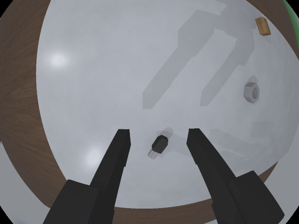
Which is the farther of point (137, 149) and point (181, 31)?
point (137, 149)

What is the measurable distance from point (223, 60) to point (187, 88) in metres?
0.078

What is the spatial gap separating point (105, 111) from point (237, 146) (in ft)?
0.861

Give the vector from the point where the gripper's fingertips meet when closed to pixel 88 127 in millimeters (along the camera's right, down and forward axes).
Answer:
(-105, -4, 31)

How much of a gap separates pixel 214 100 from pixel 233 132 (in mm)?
88

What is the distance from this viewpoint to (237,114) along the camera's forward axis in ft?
0.504

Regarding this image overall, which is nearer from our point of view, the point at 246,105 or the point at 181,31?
the point at 181,31

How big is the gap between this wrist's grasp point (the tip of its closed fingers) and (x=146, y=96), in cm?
5.4

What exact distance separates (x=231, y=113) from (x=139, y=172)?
0.629 ft

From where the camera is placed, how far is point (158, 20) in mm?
110

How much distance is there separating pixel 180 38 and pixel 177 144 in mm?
153

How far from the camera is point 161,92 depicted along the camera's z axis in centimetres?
13.9

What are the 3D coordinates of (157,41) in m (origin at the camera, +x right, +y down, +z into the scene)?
(0.010, -0.090, 0.119)

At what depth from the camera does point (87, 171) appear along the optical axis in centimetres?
17.6

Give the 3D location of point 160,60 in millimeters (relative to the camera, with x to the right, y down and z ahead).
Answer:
(13, -65, 127)

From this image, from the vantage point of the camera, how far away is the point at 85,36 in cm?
11.0

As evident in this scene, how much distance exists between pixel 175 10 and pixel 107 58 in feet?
0.388

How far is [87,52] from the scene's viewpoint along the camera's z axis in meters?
0.118

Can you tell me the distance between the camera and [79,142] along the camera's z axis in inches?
6.13

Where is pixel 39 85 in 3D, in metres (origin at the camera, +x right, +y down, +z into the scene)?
(-0.199, -0.048, 0.123)

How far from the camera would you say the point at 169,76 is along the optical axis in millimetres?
133

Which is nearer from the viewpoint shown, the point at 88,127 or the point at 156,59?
the point at 156,59

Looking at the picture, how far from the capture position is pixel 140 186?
190 millimetres

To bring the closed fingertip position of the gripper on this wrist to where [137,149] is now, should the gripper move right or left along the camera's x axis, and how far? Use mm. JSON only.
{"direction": "left", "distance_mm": 30}
